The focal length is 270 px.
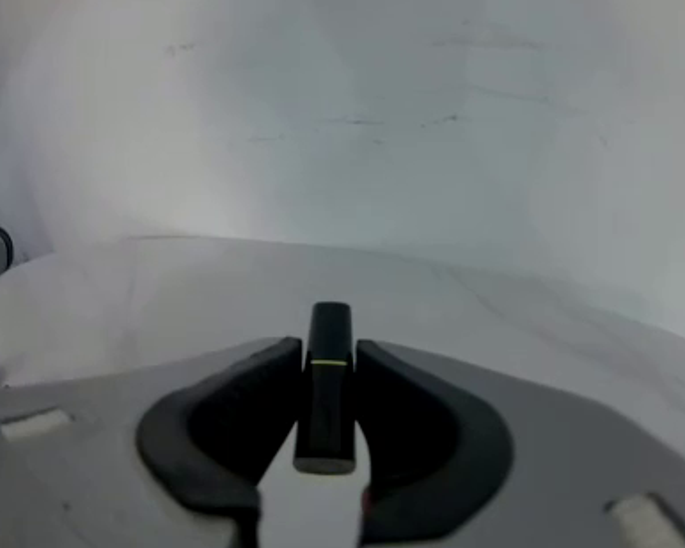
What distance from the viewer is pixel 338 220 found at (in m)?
0.36

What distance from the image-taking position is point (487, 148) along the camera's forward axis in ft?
0.85

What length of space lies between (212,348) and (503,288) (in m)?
0.33

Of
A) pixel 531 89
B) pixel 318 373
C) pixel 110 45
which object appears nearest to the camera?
pixel 318 373

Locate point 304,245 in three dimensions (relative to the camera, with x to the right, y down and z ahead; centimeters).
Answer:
(-5.7, -4.1, 39.3)

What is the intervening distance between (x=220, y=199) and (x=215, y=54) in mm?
220

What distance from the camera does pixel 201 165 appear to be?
36.3 centimetres

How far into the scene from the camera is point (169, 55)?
26.8cm

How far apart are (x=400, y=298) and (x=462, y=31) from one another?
0.985ft

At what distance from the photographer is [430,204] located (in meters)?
0.32

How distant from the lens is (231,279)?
1.104ft

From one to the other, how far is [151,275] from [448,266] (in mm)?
416

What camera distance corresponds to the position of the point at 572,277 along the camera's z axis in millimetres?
319

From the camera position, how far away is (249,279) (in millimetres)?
334

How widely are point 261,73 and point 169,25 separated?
191mm

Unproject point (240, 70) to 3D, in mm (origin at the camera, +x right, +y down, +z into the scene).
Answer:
(-134, -260, 266)

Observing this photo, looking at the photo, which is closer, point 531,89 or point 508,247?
point 531,89

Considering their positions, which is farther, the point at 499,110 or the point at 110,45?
the point at 110,45

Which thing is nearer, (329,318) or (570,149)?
(329,318)

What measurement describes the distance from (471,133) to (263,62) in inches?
10.60

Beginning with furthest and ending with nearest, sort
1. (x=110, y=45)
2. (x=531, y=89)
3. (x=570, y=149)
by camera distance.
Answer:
(x=110, y=45), (x=570, y=149), (x=531, y=89)

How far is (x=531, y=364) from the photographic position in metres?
0.21

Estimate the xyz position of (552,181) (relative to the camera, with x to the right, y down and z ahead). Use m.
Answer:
(0.253, -0.096, 0.260)
